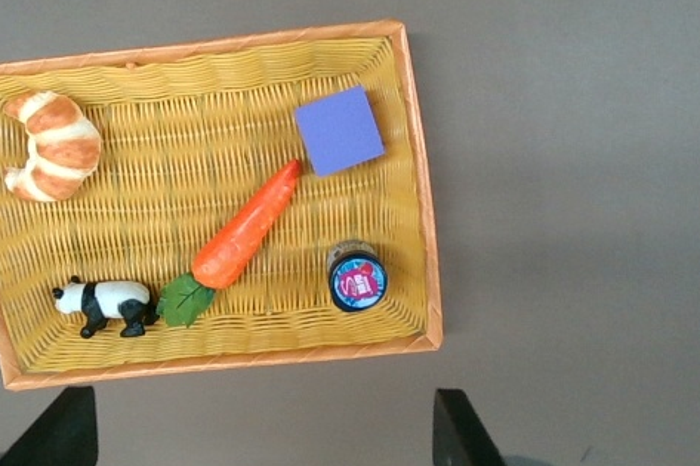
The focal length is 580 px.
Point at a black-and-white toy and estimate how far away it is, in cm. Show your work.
Pixel: (99, 299)
Edges: (56, 307), (153, 307)
Size in the image = 153 - 56 = 97 px
Real size ≈ 9.0 cm
Depth = focal length × real size / size in the image = 580 × 9.0 / 97 = 53.8 cm
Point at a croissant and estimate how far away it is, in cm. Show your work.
Pixel: (64, 144)
Edges: (52, 92), (52, 200)
Size in the image = 200 - 92 = 108 px
Real size ≈ 9.5 cm
Depth = focal length × real size / size in the image = 580 × 9.5 / 108 = 51.0 cm
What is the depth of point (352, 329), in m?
0.525
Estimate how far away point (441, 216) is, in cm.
54.9
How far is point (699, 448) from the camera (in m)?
0.573
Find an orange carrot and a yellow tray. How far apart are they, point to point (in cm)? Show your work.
Orange carrot: at (218, 265), depth ≈ 51.5 cm
Yellow tray: at (196, 122), depth ≈ 53.9 cm
Difference in the image plane ≈ 13.4 cm
Depth difference = 53.9 - 51.5 = 2.4 cm
Total distance = √(difference in the image plane² + depth difference²) = √(13.4² + 2.4²) = 13.6 cm
